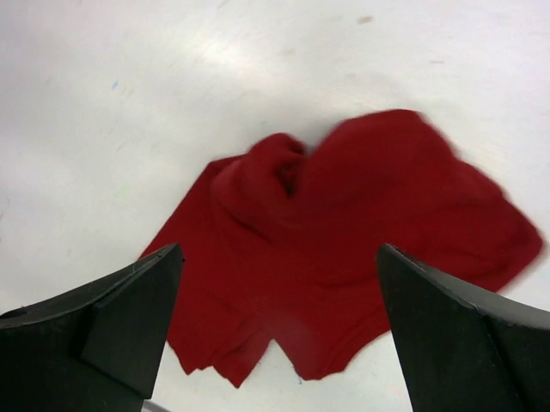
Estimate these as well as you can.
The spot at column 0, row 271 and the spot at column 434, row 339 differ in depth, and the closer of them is the spot at column 434, row 339.
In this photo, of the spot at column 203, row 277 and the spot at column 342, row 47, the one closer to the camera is the spot at column 342, row 47.
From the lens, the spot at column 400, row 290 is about 121 millimeters away.
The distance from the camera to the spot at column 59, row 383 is 69 millimeters.
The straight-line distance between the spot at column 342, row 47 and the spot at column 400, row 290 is 252 millimeters.
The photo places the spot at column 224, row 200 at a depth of 326 millimeters.
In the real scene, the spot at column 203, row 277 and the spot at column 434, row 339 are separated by 294 millimeters, point to point.
